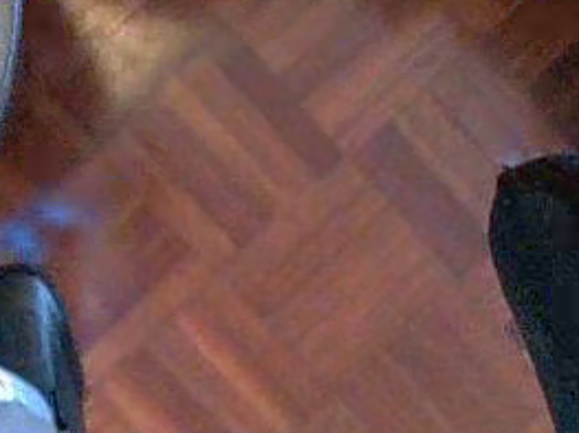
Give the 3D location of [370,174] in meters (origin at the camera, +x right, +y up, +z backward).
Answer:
(0.055, 0.029, -0.641)

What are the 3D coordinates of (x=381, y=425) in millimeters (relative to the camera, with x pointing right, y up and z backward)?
(66, -152, -648)

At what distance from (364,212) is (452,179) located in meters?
0.067

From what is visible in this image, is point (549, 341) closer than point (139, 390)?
Yes

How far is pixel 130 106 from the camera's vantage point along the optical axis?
61.5 cm

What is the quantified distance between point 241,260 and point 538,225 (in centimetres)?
53.8

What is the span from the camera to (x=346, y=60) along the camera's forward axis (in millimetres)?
636

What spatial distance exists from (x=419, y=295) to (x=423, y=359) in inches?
1.83

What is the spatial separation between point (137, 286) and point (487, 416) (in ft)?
0.889

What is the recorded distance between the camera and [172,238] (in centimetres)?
62.1

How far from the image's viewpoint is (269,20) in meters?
0.627

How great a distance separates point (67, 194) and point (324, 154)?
0.182 metres

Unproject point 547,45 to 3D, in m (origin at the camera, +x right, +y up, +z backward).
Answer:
(0.179, 0.120, -0.658)

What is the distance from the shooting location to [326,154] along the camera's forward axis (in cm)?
63.6

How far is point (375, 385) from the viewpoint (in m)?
0.646

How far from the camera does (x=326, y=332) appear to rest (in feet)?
2.100

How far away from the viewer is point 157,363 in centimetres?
62.6

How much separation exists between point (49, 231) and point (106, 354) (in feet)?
0.316

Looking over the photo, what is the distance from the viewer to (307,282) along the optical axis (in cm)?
63.7
